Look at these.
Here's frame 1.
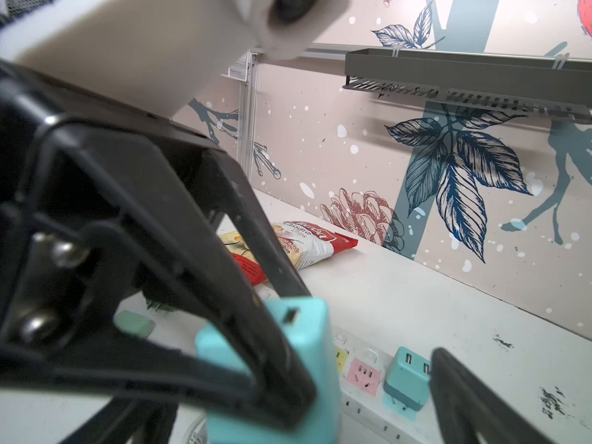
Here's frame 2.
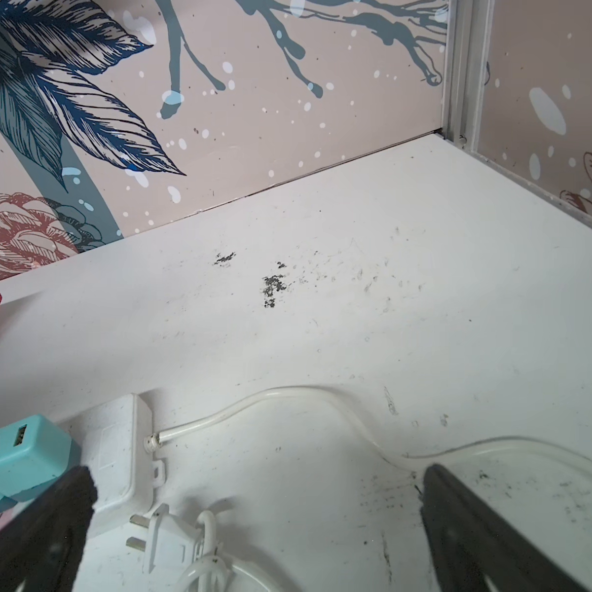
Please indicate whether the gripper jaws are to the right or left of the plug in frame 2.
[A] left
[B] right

[B] right

